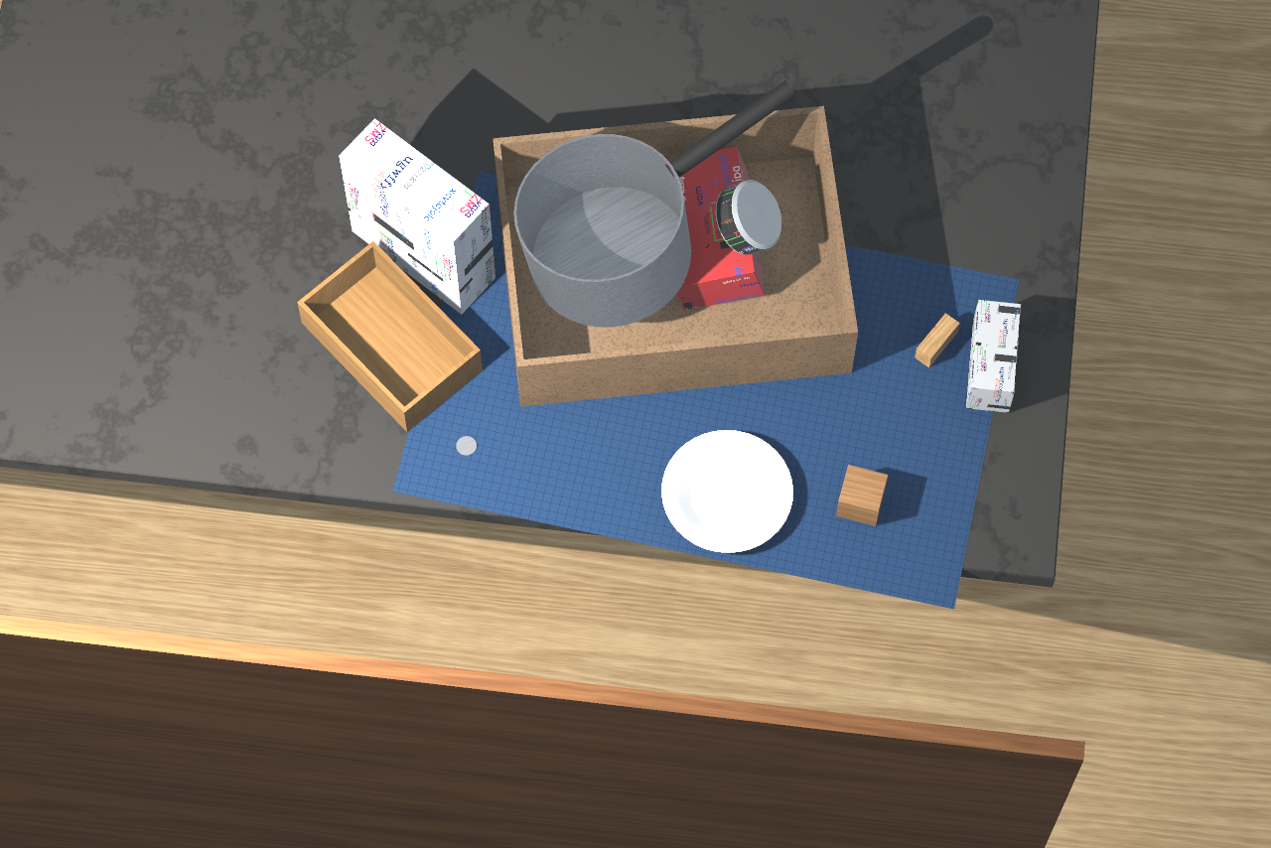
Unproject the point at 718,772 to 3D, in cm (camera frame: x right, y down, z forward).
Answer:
(9.1, 38.1, 359.9)

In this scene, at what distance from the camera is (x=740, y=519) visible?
12.725 feet

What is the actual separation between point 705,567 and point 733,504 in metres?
0.666

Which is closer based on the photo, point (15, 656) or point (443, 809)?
point (15, 656)

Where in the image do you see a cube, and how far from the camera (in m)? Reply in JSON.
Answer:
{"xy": [862, 494], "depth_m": 3.844}

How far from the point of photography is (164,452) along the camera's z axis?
391.4cm

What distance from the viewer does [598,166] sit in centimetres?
393.3

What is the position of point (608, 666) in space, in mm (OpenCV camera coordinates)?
(-37, 331, 4488)

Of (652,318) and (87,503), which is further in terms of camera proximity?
(87,503)

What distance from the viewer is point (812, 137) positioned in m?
4.015

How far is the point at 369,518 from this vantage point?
14.991 ft

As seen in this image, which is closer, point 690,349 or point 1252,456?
point 690,349

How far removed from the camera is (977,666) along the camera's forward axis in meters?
4.490

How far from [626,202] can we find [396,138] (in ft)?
0.983

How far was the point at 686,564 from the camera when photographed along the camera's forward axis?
4.545 metres

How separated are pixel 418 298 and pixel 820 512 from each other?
54.6 cm

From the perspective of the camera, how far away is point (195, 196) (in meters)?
4.044

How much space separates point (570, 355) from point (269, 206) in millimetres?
467

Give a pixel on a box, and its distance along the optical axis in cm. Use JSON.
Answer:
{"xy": [993, 355], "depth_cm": 389.4}
